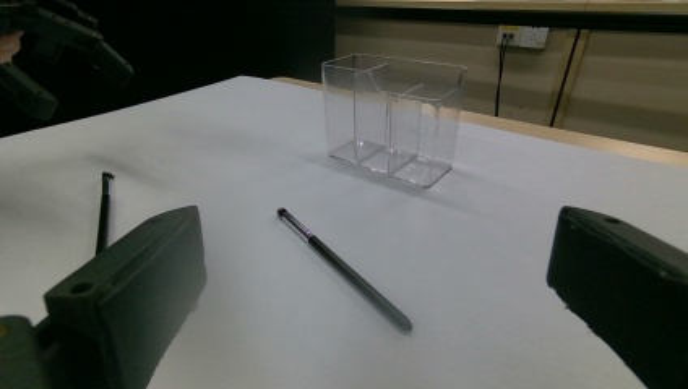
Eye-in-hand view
Measured across, the organizer comes to 129 millimeters.
